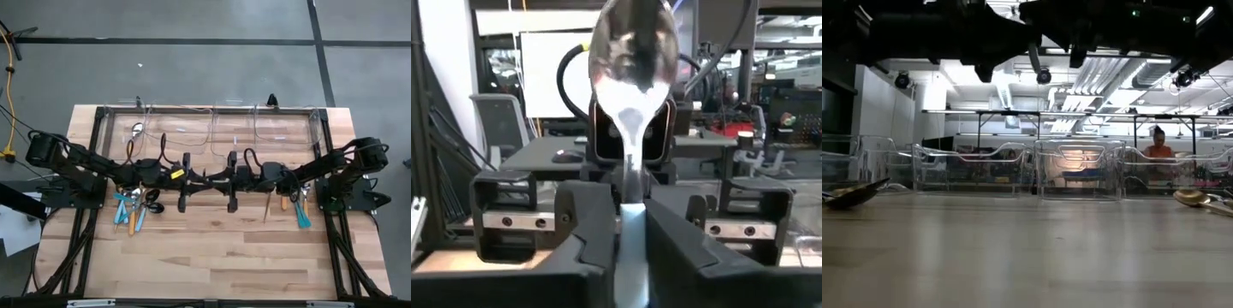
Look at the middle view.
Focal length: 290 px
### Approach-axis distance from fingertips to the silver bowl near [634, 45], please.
1.5 cm

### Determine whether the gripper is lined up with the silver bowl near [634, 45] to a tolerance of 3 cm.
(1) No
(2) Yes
1

